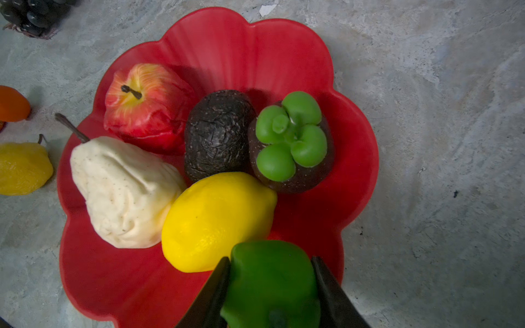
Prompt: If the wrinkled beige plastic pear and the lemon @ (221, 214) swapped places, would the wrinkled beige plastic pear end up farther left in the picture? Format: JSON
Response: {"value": "no"}

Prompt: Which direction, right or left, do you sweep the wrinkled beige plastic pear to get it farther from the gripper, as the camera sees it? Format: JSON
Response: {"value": "left"}

